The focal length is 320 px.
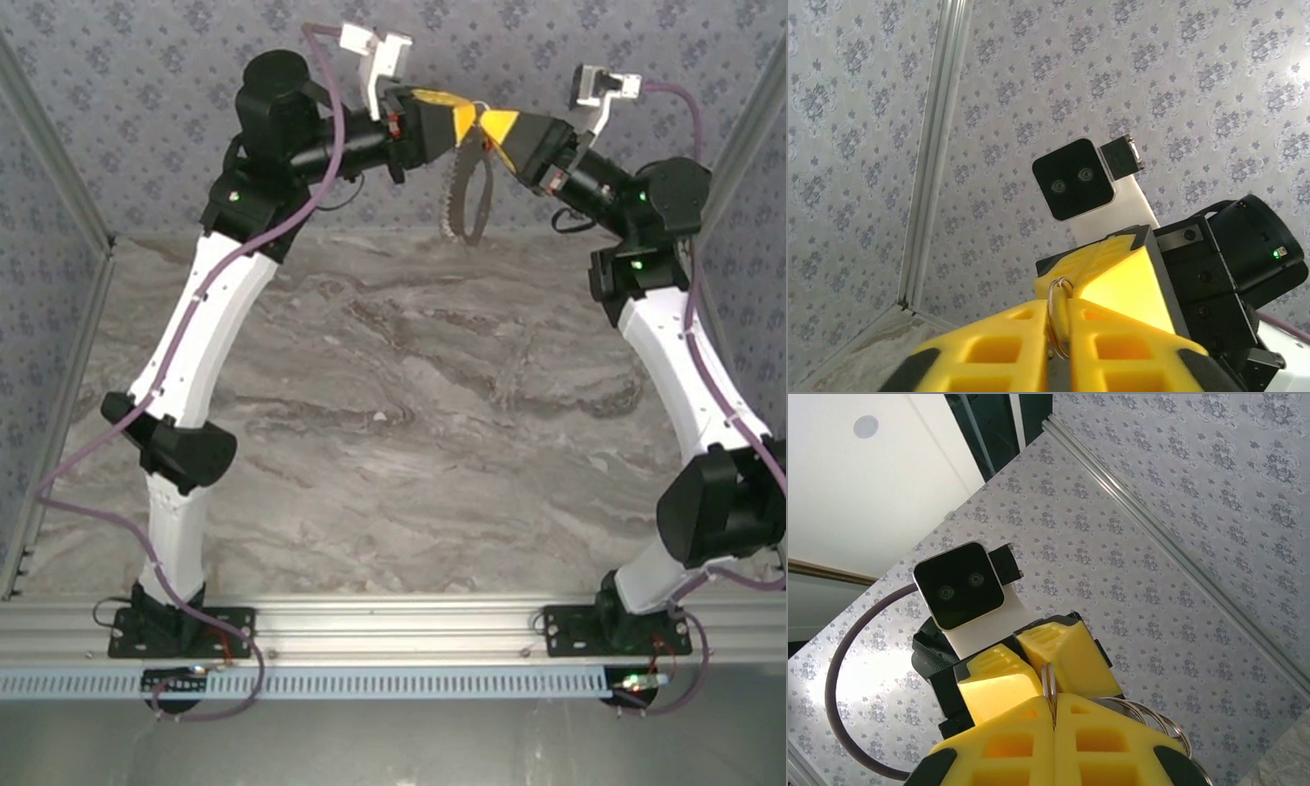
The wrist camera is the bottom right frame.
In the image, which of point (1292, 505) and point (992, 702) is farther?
point (1292, 505)

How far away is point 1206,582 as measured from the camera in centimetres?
79.6

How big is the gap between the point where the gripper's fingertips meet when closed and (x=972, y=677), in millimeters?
44

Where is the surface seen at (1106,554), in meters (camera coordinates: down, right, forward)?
(-0.090, 0.145, 0.823)

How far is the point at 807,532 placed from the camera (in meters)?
2.007

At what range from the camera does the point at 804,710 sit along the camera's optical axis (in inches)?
30.52

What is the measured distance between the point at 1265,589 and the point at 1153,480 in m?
0.328

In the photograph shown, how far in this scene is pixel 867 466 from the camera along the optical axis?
1939mm

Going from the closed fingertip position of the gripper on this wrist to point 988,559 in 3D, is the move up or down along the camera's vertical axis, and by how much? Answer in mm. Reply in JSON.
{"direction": "up", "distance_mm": 53}

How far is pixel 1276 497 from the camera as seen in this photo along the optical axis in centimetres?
47.7

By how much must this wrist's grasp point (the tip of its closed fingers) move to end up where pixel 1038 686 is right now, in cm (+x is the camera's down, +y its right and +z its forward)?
(-0.4, -0.5, 1.2)

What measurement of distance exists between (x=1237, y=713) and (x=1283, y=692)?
0.422 feet

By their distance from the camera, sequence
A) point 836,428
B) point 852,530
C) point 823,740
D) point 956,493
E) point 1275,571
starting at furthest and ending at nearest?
point 956,493 > point 852,530 > point 836,428 > point 823,740 > point 1275,571

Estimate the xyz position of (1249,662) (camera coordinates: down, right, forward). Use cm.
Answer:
(18.3, 50.2, 79.6)

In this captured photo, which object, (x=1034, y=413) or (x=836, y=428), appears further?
(x=1034, y=413)

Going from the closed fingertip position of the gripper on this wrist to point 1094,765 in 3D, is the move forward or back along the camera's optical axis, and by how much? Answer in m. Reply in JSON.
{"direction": "back", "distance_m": 0.035}

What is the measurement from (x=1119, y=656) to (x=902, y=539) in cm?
258.4

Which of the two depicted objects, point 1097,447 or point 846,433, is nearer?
point 1097,447

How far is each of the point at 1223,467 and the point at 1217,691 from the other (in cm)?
54.5

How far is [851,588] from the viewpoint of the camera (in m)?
2.765

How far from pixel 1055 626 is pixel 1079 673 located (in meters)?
0.038

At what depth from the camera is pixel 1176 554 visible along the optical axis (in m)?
0.803

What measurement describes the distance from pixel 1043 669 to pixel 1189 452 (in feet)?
1.873

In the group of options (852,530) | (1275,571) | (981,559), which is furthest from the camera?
(852,530)

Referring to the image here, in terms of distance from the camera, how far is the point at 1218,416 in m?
0.454

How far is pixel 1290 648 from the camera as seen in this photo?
0.758 m

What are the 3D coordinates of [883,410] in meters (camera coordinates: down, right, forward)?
(-0.993, -0.916, 1.736)
